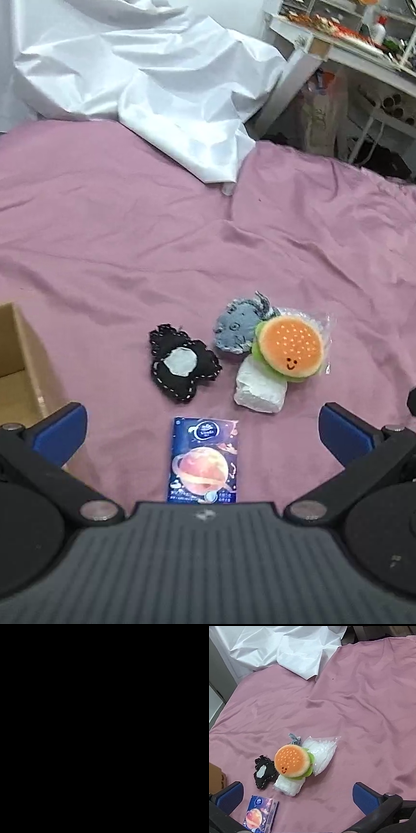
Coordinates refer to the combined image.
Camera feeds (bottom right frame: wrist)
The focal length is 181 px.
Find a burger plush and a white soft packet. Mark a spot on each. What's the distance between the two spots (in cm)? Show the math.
Burger plush: pixel (292, 761), depth ≈ 26.1 cm
White soft packet: pixel (288, 785), depth ≈ 27.5 cm
Difference in the image plane ≈ 4.0 cm
Depth difference = 27.5 - 26.1 = 1.4 cm
Total distance = sqrt(difference in the image plane^2 + depth difference^2) = sqrt(4.0^2 + 1.4^2) = 4.2 cm
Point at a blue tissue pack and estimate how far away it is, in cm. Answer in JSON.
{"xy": [260, 815], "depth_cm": 27.6}
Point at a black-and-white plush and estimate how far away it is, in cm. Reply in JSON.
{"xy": [264, 771], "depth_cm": 33.2}
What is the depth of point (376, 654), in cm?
42.1
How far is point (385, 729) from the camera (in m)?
0.267
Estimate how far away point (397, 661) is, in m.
0.374
